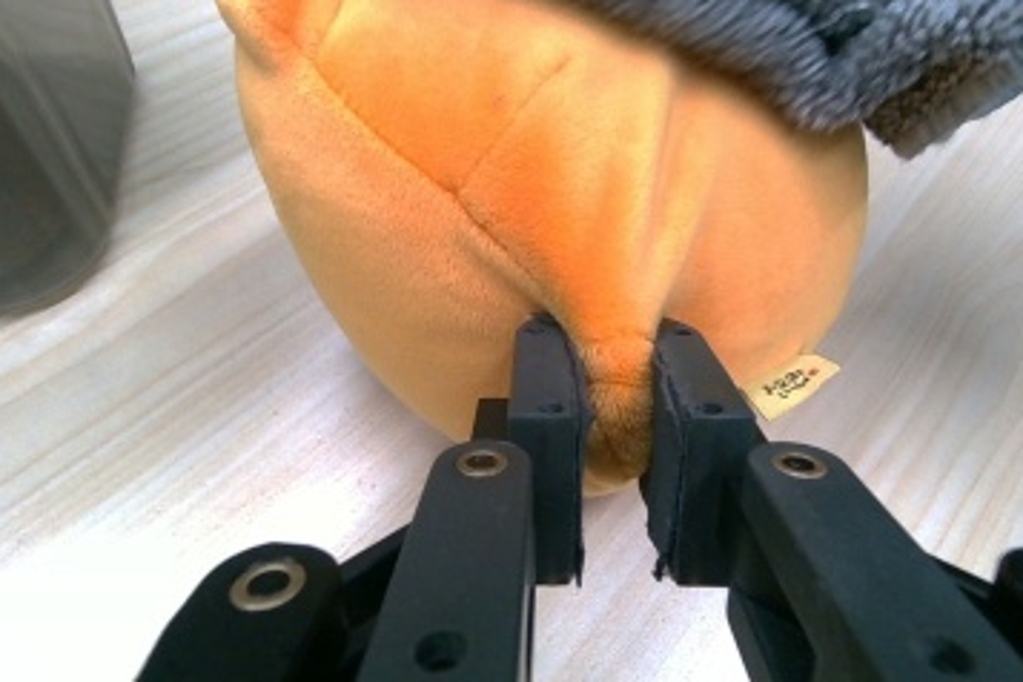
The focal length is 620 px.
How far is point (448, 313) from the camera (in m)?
0.10
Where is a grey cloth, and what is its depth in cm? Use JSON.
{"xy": [901, 64], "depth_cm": 10.5}
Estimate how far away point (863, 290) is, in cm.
20.8
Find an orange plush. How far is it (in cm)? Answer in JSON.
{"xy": [517, 170], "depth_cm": 10.3}
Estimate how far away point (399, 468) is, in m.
0.15
